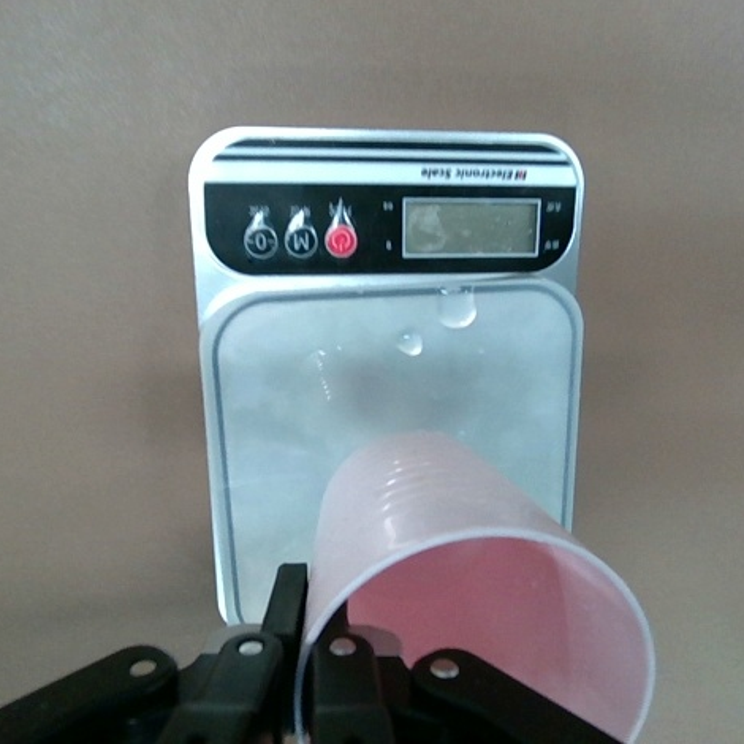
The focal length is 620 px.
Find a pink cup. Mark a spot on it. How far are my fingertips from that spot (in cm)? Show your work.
Where the fingertips would meet: at (311, 602), depth ≈ 16.4 cm
Pink cup: at (561, 621), depth ≈ 15.8 cm
Ahead = object depth - fingertip depth = 15.8 - 16.4 = -0.6 cm
Right of the fingertips ≈ 6.5 cm
Down from the fingertips ≈ 0.3 cm
Distance = √(ahead² + right² + down²) = √((-0.6)² + 6.5² + 0.3²) = 6.5 cm
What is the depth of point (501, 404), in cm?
23.7
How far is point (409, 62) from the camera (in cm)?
23.1
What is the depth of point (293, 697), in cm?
13.0
